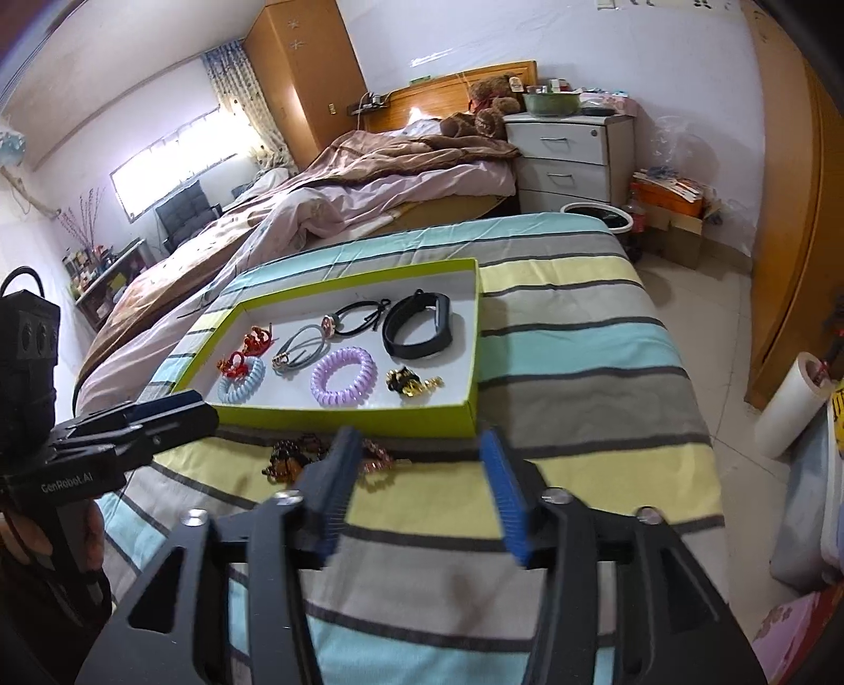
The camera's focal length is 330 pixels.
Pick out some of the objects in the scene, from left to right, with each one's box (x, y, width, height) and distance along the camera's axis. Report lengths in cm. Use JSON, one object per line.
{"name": "green white box", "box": [174, 259, 307, 179], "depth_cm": 24.2}
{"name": "red hair accessory", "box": [216, 351, 33, 28], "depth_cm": 28.5}
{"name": "light blue hair tie", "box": [218, 357, 48, 47], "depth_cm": 27.2}
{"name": "brown beaded hair clip", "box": [262, 434, 135, 51], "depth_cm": 18.2}
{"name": "gray hair tie", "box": [272, 324, 56, 51], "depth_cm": 26.8}
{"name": "purple coil hair tie", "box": [311, 347, 65, 60], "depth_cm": 22.5}
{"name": "black fitness band", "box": [320, 298, 71, 41], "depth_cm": 28.3}
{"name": "black fitness band", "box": [382, 289, 70, 70], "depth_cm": 26.5}
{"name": "brown teddy bear", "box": [440, 74, 83, 66], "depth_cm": 104.6}
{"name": "white drawer cabinet", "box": [505, 114, 130, 99], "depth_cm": 89.9}

